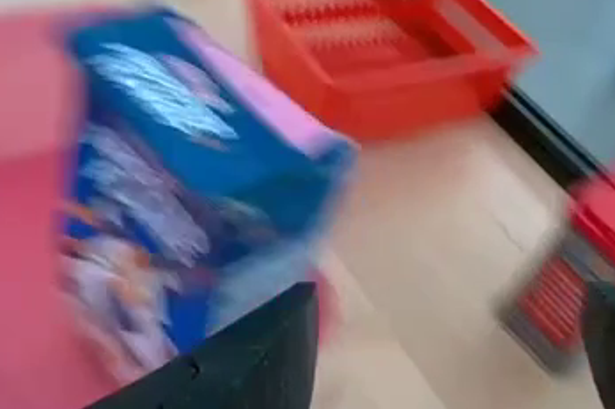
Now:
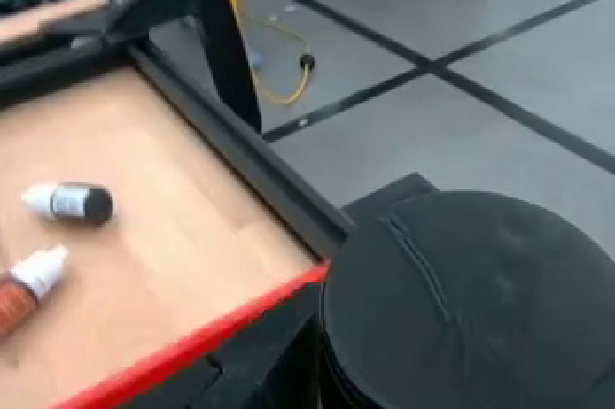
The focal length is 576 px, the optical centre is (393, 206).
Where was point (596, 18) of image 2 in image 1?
[529, 4]
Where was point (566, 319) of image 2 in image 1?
moved
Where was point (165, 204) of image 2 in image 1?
out of view
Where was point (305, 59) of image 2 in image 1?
out of view
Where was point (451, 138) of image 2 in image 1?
hidden
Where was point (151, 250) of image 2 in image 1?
out of view
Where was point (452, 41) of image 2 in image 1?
out of view
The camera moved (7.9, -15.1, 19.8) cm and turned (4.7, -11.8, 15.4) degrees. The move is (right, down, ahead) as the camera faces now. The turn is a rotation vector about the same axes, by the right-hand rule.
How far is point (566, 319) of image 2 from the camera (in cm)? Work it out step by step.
In image 1: it moved, so can't triangulate
Depth ≈ 7.5 cm
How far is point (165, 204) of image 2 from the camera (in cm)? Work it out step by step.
In image 1: out of view, so can't triangulate
Depth ≈ 30.4 cm
